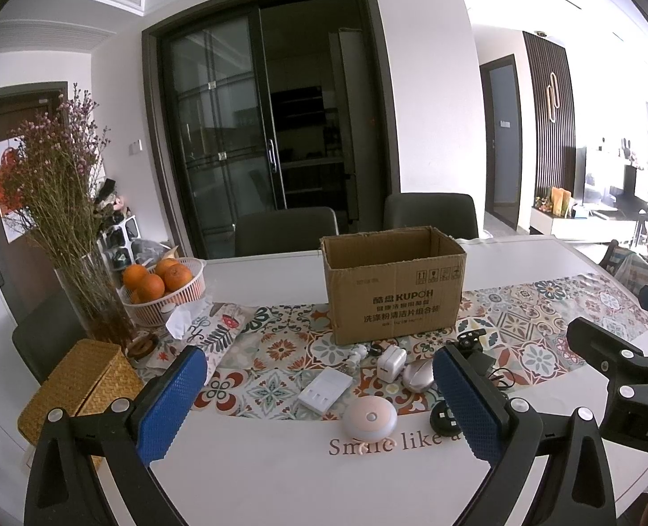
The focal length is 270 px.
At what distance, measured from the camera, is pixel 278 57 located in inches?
86.38

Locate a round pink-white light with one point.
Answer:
[369, 419]

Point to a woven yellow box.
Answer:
(80,391)

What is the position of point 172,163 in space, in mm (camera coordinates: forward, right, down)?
(1613, -1054, -706)

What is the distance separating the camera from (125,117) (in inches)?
53.69

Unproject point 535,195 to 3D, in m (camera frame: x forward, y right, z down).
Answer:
(2.197, 2.233, -0.733)

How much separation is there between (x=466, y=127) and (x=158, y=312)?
1777 mm

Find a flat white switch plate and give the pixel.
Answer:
(325, 391)

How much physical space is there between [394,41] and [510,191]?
9.266 feet

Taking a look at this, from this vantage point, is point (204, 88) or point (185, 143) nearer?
point (204, 88)

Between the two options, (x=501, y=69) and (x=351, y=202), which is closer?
(x=351, y=202)

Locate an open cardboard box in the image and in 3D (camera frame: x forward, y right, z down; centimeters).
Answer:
(394, 287), at (41.5, 11.0, 3.7)

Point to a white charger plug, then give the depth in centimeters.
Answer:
[390, 359], 37.0 centimeters

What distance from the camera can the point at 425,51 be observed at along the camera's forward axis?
117.5 cm

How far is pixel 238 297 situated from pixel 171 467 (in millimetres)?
446

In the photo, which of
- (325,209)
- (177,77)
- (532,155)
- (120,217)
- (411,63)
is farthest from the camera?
(532,155)

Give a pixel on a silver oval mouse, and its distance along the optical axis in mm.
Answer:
(417,373), 356 mm

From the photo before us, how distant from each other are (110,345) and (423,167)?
65.50 inches

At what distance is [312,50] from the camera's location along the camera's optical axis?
2.079 meters

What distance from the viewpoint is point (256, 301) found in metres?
0.633

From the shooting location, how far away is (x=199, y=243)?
74.69 inches

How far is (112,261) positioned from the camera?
162.4cm

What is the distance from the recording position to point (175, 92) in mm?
1413
